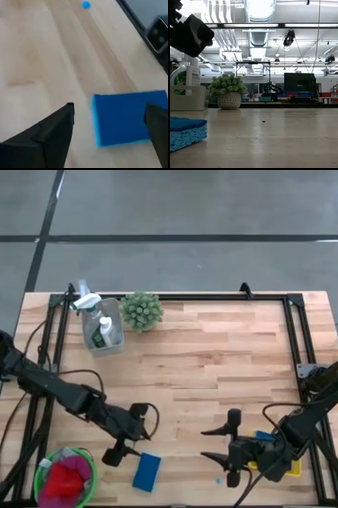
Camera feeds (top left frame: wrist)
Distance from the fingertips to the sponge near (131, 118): 9.8 cm.
